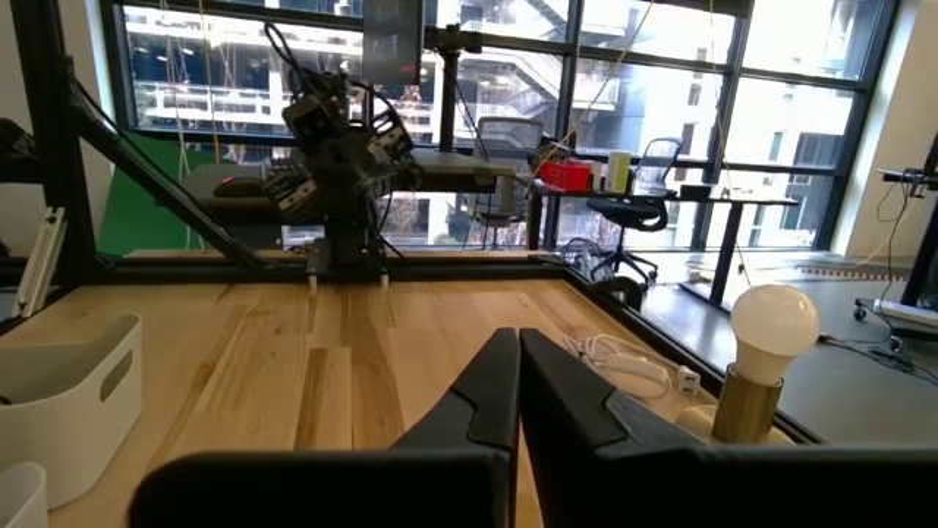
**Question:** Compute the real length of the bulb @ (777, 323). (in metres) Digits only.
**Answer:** 0.076

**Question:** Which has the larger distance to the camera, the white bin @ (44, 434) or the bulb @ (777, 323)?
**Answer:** bulb

